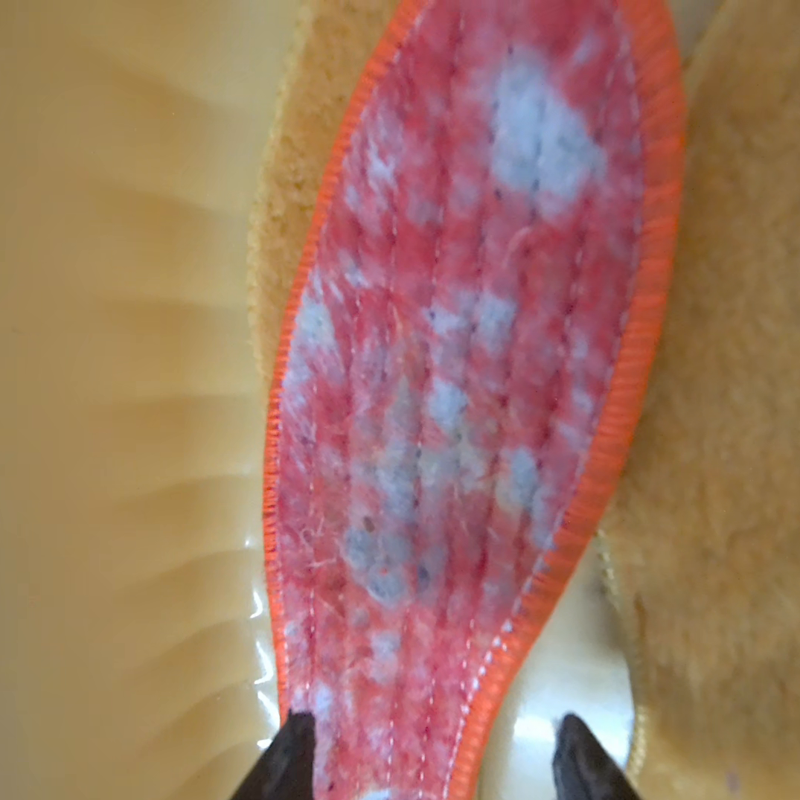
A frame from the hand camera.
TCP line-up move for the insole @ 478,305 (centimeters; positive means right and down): (1, -7)
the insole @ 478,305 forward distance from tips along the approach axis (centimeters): 3
